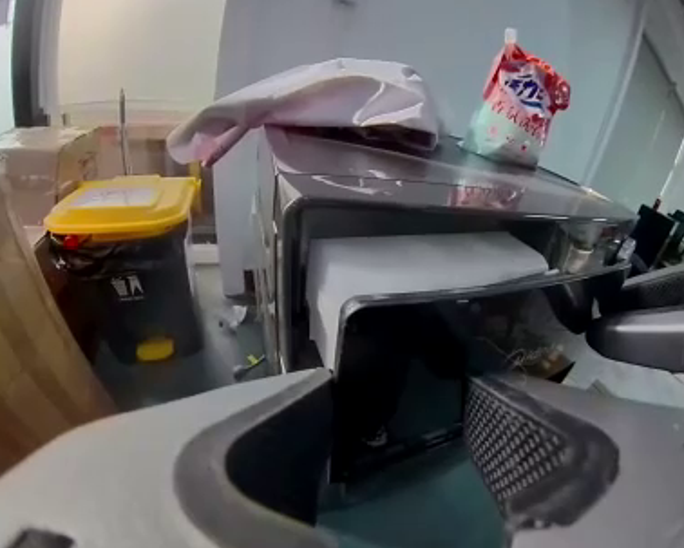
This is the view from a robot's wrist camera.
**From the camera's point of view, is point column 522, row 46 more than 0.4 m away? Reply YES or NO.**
YES

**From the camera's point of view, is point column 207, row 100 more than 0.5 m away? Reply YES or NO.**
YES

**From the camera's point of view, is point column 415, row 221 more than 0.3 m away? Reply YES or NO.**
NO

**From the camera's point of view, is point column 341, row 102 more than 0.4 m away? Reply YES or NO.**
NO

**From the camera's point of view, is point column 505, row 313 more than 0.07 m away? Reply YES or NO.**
YES

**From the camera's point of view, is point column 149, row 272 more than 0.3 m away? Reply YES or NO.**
YES

